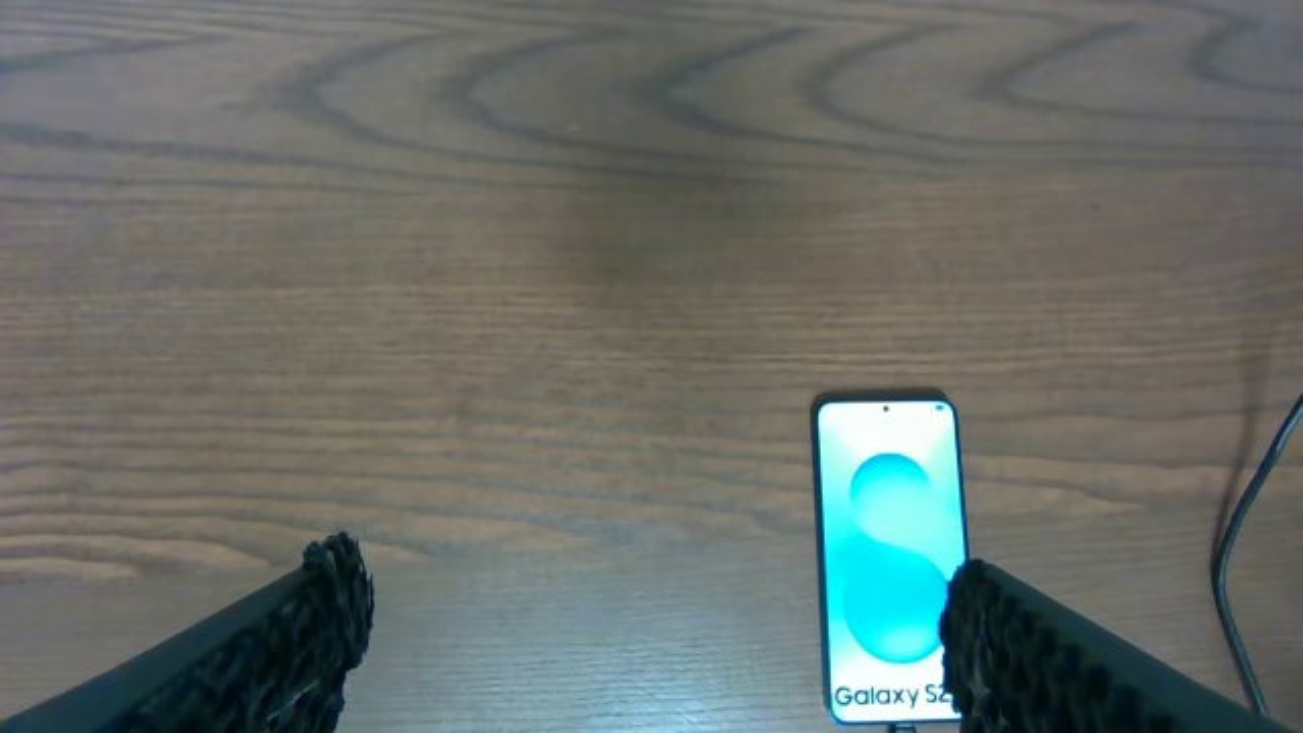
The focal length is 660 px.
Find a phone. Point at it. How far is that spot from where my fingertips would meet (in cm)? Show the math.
Where the fingertips would meet: at (649, 601), depth ≈ 9.5 cm
Phone: at (888, 477), depth ≈ 33.4 cm
Ahead = object depth - fingertip depth = 33.4 - 9.5 = 23.9 cm
Right of the fingertips ≈ 11.9 cm
Down from the fingertips ≈ 2.2 cm
Straight-line distance = √(ahead² + right² + down²) = √(23.9² + 11.9² + 2.2²) = 26.8 cm
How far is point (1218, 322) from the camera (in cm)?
36.8
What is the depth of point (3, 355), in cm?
33.1
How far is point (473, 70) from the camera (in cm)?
37.1
